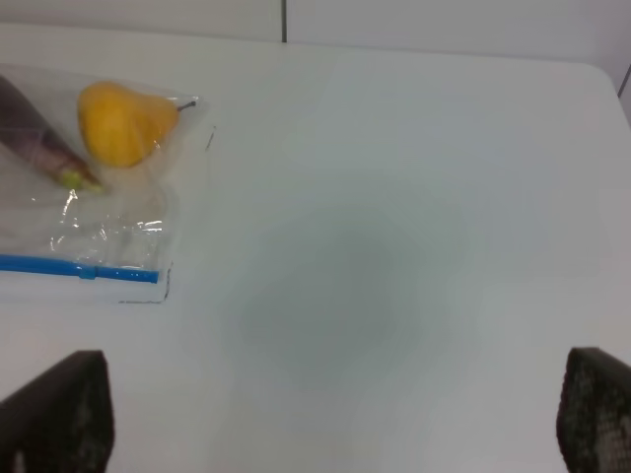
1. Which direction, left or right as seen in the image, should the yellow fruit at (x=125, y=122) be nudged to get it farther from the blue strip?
right
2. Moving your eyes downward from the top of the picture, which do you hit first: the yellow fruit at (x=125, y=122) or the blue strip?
the yellow fruit
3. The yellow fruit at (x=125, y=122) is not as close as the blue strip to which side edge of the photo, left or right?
left
